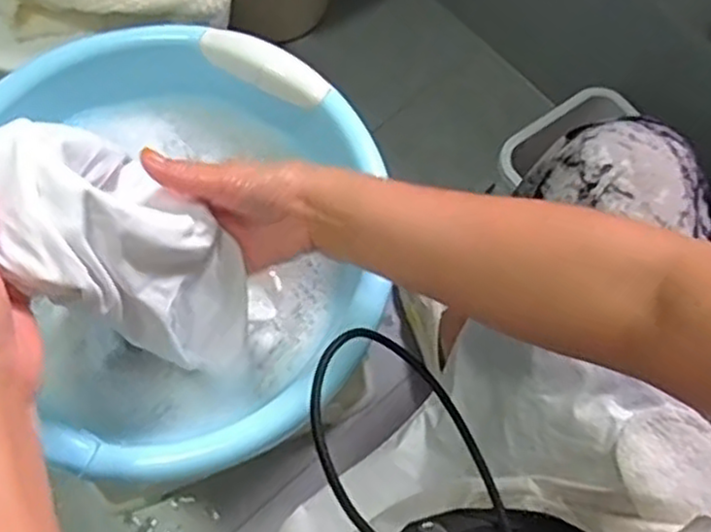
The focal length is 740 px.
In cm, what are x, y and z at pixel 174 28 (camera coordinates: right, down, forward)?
(-15.0, -19.7, 59.4)

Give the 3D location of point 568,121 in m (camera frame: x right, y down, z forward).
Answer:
(0.260, -0.177, 0.910)

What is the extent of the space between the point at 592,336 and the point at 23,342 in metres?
0.286

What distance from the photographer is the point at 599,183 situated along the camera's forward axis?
0.514 m

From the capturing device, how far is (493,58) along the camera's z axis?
1.149 metres

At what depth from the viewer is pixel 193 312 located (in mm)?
491

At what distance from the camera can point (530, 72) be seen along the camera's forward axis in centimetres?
113.0

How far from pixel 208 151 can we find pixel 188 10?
120mm

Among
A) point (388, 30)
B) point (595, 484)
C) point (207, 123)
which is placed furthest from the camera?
point (388, 30)

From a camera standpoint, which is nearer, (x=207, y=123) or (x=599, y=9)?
(x=207, y=123)

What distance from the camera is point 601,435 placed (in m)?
0.488

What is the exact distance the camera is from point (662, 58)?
95.4cm

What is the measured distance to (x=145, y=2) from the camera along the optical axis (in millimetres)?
572

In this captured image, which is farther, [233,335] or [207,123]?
[207,123]

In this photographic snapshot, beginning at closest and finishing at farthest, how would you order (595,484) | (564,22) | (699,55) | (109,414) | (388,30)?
(595,484), (109,414), (699,55), (564,22), (388,30)

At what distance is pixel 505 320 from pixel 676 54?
2.182ft

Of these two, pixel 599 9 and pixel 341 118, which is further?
pixel 599 9

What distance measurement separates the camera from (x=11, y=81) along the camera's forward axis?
1.860ft

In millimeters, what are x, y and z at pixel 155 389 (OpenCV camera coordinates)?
(-151, 93, 551)

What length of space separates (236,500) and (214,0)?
0.609 m

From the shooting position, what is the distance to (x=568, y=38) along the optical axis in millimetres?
1044

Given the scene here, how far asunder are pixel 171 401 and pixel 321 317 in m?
0.130

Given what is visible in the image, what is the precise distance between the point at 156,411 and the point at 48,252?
0.728 ft
